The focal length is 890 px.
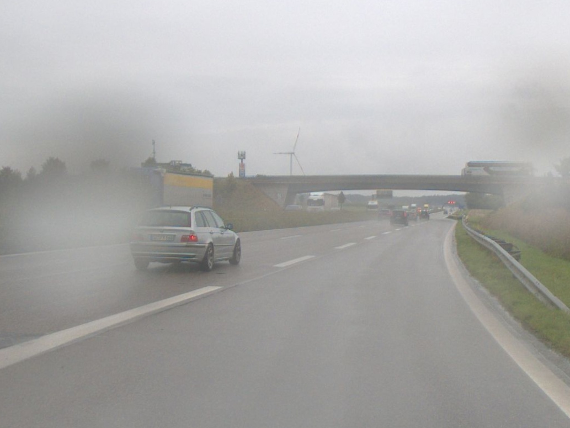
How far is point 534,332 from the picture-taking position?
39.1ft

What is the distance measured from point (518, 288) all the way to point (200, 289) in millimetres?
6310

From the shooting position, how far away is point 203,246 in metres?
20.3

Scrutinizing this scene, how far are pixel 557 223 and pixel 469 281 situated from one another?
1901 cm

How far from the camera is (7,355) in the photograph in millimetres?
8667

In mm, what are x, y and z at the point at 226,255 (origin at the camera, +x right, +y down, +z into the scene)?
(-1426, 976, 21801)

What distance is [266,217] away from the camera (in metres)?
60.8

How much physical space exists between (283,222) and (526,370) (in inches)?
2279

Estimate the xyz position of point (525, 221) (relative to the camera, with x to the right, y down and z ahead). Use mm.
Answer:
(14790, 434, 54445)

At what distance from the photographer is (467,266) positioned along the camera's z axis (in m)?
24.6

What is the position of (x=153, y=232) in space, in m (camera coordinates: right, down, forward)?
(-2.68, 0.37, 18.29)

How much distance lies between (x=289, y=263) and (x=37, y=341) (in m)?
14.3

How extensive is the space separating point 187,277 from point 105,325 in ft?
24.3

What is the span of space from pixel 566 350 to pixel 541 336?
1.77m

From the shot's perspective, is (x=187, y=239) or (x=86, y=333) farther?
(x=187, y=239)

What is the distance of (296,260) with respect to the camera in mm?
24730

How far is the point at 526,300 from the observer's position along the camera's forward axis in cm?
1483

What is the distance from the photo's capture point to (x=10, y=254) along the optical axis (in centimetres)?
2549

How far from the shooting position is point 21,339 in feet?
32.0
